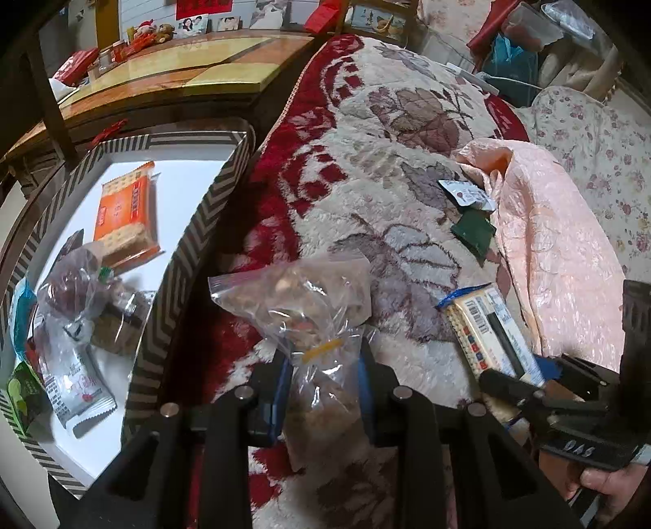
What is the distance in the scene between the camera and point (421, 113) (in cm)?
32.6

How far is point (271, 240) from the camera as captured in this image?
0.673 ft

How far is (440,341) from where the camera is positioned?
18.2cm

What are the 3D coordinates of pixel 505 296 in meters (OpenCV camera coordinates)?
(0.212, 0.018, 0.232)

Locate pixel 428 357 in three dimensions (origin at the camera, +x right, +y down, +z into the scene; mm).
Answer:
(82, 59, 176)

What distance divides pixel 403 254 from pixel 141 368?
0.709 ft

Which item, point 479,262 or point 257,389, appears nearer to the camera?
point 257,389

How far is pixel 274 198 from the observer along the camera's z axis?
0.764ft

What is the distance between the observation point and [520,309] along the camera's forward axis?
228mm

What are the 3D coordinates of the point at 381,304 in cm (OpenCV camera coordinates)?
(4.3, 1.7, 17.6)

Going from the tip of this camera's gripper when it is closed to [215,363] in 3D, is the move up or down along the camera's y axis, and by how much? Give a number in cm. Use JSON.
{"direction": "down", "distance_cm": 2.3}

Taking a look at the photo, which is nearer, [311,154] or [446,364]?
[446,364]

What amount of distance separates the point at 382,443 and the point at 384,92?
1.466ft

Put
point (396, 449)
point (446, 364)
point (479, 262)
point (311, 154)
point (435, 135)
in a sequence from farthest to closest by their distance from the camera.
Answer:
point (435, 135) → point (311, 154) → point (479, 262) → point (446, 364) → point (396, 449)

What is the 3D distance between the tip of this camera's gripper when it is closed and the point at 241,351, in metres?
0.066

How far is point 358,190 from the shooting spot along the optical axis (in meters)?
0.244

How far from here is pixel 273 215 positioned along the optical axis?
0.222 meters

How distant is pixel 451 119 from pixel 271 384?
0.465 m

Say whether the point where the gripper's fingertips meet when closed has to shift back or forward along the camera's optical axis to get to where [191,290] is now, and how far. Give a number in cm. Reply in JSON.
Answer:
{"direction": "forward", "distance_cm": 3.2}

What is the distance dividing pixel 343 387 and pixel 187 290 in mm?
123

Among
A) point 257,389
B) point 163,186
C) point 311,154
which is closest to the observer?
point 257,389

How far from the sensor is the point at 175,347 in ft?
0.500

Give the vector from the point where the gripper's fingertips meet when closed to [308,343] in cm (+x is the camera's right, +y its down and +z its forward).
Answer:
(-0.5, -0.9, -2.9)

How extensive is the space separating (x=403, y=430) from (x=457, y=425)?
0.061 feet

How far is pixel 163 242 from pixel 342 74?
38.2 cm

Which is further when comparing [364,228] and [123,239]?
[364,228]

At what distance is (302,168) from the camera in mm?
253
